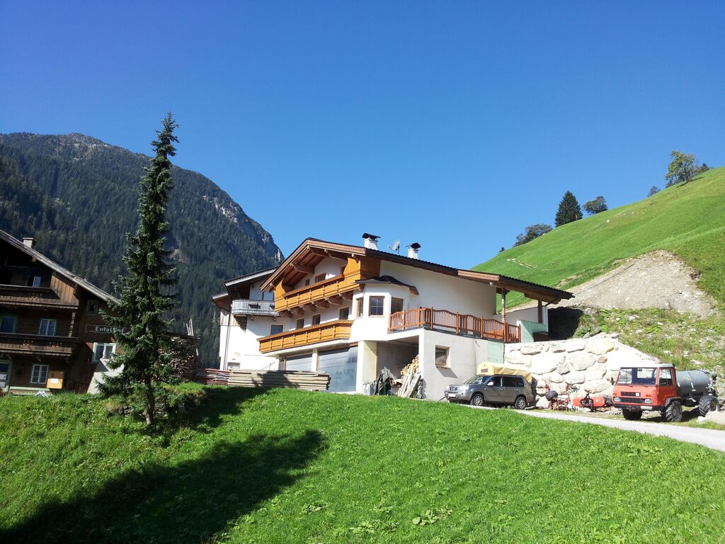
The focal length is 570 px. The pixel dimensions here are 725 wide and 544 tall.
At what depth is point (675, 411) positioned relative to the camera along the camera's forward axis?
2128cm

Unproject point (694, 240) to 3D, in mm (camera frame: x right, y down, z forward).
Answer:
(28101, -2663, 47875)

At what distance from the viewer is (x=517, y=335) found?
111ft

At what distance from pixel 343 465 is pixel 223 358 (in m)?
37.2

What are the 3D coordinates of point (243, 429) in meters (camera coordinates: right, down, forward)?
(-4.02, 5.34, 19.20)

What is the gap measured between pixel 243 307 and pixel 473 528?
4112 cm

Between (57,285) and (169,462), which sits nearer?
(169,462)

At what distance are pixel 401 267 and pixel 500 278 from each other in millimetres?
5942

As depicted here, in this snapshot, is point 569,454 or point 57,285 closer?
point 569,454

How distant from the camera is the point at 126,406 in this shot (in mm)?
20438

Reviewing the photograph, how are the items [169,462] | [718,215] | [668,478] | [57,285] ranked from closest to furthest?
[668,478]
[169,462]
[57,285]
[718,215]

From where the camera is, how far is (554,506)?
10141mm

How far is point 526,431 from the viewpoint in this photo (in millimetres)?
15461

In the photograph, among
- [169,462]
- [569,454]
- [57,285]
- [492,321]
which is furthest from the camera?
[57,285]

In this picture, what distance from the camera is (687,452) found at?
12.0 m

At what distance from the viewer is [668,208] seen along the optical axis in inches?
3031

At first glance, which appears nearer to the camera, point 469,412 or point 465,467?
point 465,467

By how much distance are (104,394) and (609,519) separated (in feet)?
55.6

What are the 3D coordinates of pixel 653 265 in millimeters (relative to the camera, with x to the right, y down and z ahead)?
(23976, -555, 46719)

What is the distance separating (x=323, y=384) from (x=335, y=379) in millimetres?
6390

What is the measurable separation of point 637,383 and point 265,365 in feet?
105

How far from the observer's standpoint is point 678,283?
41.3m

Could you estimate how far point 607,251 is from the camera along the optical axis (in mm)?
67000
